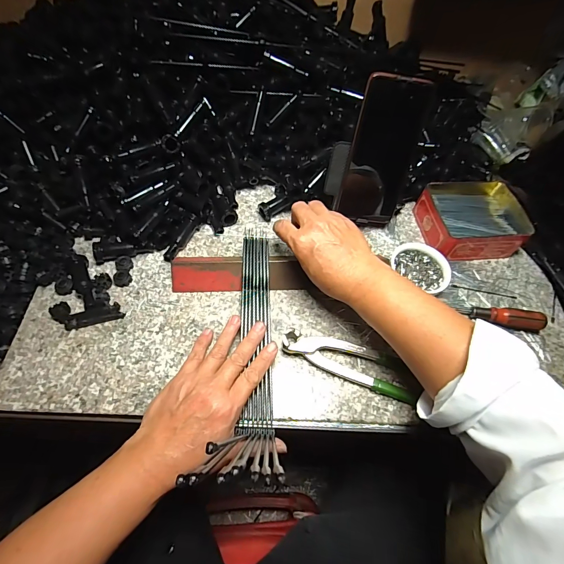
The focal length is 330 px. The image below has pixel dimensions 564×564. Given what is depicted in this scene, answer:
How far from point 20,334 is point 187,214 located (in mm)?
225

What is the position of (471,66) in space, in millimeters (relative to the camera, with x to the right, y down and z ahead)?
(344, -390, 607)

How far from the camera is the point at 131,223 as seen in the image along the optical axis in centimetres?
40.5

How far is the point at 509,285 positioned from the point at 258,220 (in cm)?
34.6

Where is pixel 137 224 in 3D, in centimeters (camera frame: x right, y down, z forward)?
(-17.3, -6.9, 40.0)

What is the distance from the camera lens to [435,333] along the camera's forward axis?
27.7 cm

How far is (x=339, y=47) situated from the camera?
0.49 m

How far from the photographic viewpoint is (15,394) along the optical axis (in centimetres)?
32.5

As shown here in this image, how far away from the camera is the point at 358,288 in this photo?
320mm

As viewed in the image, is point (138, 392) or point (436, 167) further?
point (436, 167)

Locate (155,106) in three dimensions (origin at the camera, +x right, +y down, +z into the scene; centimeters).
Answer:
(-16.5, -23.0, 43.9)

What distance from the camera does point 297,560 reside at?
1.237ft

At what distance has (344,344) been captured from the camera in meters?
0.36

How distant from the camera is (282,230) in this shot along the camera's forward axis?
367mm

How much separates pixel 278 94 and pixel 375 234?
0.24 metres

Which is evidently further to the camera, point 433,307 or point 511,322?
point 511,322

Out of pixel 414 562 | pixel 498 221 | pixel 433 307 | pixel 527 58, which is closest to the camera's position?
pixel 433 307

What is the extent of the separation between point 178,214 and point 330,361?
261 millimetres

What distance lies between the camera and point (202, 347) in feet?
1.15

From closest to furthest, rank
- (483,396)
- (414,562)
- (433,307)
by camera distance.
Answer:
(483,396), (433,307), (414,562)

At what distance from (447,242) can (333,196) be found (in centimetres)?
15.7

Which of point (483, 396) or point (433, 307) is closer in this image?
point (483, 396)

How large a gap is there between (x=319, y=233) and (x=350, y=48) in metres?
0.34
